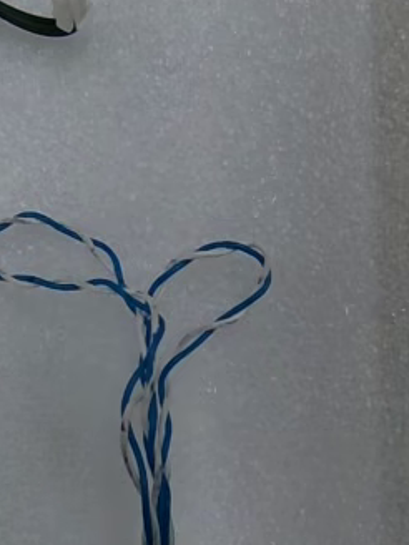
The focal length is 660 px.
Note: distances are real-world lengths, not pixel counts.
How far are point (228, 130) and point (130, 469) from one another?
2.58 inches

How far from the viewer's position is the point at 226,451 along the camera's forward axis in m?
0.124

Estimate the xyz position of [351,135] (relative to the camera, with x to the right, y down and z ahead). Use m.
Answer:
(0.026, -0.024, 0.120)

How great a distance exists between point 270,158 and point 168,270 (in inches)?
1.06

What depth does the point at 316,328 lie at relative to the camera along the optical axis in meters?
0.123

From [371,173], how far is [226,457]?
59 mm

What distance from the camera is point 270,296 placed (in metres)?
0.122

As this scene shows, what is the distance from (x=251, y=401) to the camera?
0.406 feet

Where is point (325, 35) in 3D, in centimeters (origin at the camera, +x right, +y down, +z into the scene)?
(2.1, -4.1, 11.8)

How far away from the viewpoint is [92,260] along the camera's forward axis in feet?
0.392

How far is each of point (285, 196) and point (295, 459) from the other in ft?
0.163

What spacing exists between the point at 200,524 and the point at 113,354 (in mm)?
38

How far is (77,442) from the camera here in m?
0.122

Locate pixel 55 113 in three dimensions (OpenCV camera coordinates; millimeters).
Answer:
(-26, -28, 117)

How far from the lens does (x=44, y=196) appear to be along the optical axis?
0.387 ft

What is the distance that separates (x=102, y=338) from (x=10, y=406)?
22mm

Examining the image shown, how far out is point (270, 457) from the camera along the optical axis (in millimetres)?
125

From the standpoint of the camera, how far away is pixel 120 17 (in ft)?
0.380
